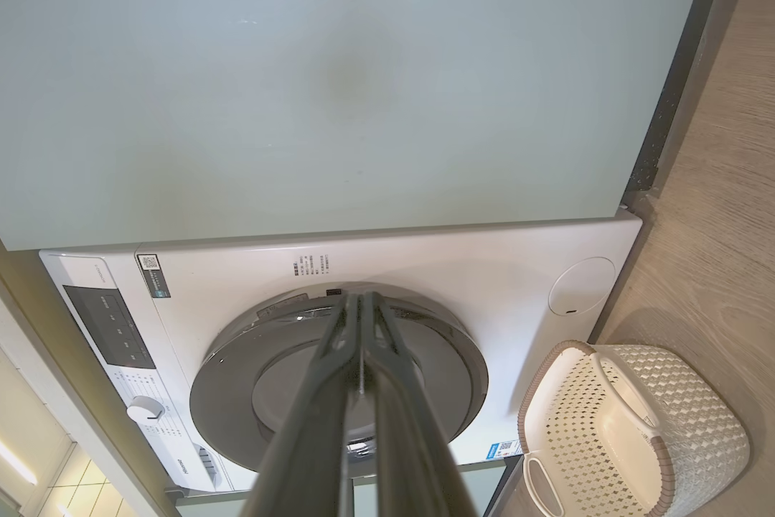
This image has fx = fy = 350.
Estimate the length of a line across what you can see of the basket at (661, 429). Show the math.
Real span ≈ 31.5 cm
Edges: (519, 429), (743, 429)
Span in pixels = 743 - 519 = 224 px
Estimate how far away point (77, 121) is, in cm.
33.5
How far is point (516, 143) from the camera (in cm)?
41.2
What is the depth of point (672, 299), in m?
0.484
